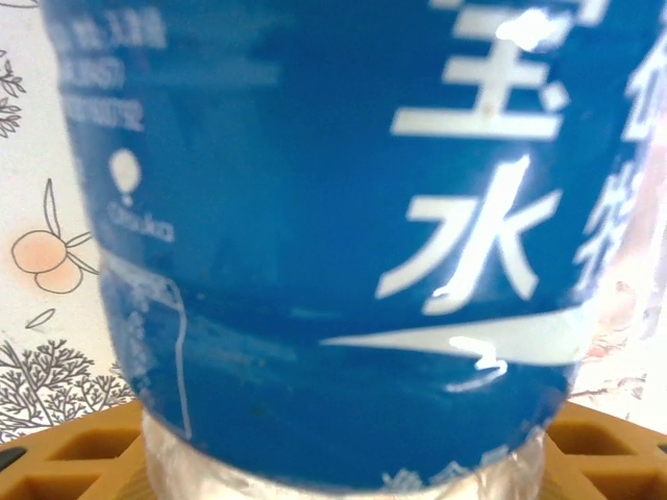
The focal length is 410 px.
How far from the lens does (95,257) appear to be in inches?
3.46

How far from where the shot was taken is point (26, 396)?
0.10 metres

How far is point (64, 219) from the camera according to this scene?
0.275 feet

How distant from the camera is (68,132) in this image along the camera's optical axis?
2.95 inches

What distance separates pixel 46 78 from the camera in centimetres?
7.4

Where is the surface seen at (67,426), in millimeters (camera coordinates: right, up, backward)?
(-46, -31, -72)

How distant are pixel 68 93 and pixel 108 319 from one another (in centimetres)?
4.7

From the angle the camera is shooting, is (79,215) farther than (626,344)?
No

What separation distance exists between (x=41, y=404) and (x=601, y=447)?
12.0cm

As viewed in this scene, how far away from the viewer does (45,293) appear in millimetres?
89

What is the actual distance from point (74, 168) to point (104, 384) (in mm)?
53

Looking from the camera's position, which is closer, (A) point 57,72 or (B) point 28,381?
(A) point 57,72

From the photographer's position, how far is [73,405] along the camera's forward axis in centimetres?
10.0

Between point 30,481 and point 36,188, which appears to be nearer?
point 30,481

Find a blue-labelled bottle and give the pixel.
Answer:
(313, 261)

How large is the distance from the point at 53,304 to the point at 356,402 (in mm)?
77

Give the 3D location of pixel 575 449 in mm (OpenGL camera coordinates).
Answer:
(44, -35, -72)

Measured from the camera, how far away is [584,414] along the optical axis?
2.84 inches
